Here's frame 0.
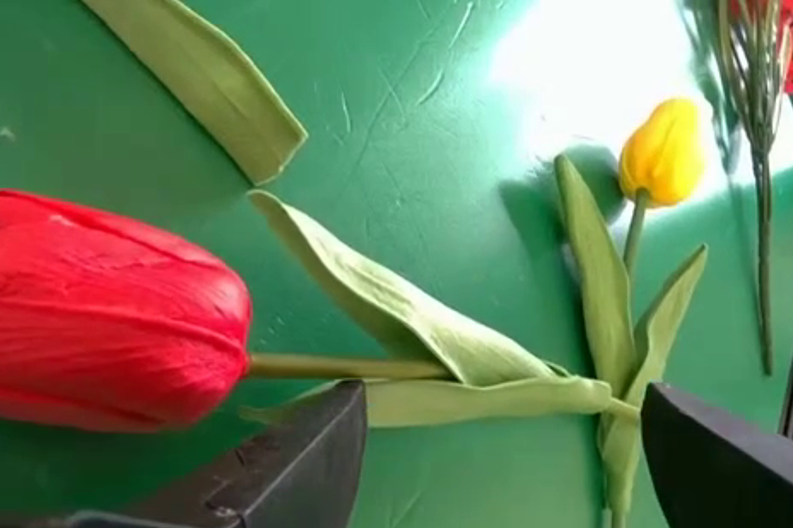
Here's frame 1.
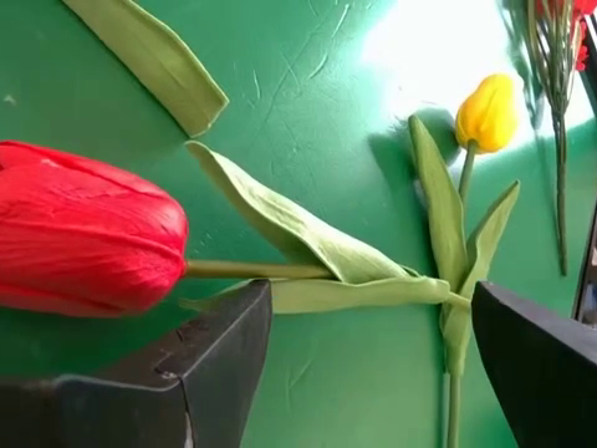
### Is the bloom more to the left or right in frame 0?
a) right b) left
b

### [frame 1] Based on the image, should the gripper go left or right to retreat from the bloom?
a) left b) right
b

